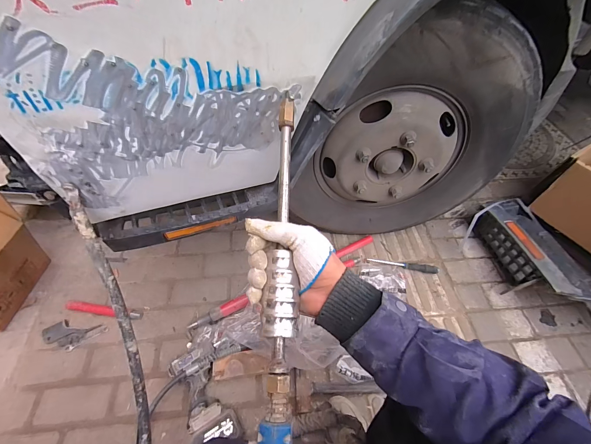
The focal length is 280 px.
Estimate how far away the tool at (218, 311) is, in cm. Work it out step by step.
Edges: (187, 328), (248, 299)
Actual span across the view ≈ 21.4 cm
Apparent span = √((248 − 187)² + (328 − 299)²) = 68 px
Depth = focal length × actual span ÷ apparent span = 280 × 21.4 ÷ 68 = 88.1 cm
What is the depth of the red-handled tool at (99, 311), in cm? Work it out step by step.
Edges: (66, 305), (142, 316)
Actual span across the view ≈ 24.8 cm
Apparent span = √((142 − 66)² + (316 − 305)²) = 77 px
Depth = focal length × actual span ÷ apparent span = 280 × 24.8 ÷ 77 = 90.2 cm
